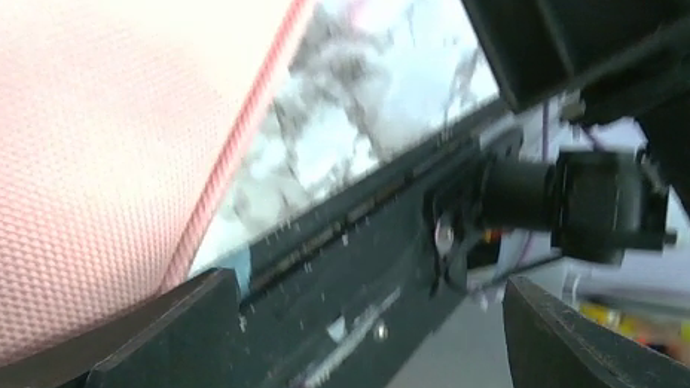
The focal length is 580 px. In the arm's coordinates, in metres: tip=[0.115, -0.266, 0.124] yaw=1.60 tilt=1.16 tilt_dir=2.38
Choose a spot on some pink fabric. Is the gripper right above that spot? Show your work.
Pink fabric: at (61, 26)
Spot straight below the gripper: (94, 242)
Gap right in the image ≈ -0.021 m
Gap up in the image ≈ 0.071 m
Image right, in the arm's axes = (cos(yaw), sin(yaw)) = (cos(1.60), sin(1.60)) = (-0.029, 1.000)
Image up, in the arm's axes = (-sin(yaw), cos(yaw)) = (-1.000, -0.029)
Move = gap right × image right + gap up × image up = -0.021 × (-0.029, 1.000) + 0.071 × (-1.000, -0.029) = (-0.070, -0.023) m
Target = tip + move = (0.115, -0.266) + (-0.070, -0.023) = (0.045, -0.289) m
Length of the move = √((-0.070)² + (-0.023)²) = 0.074 m
Lined up (within 0.02 m)? 0.074 ≥ 0.02, so no
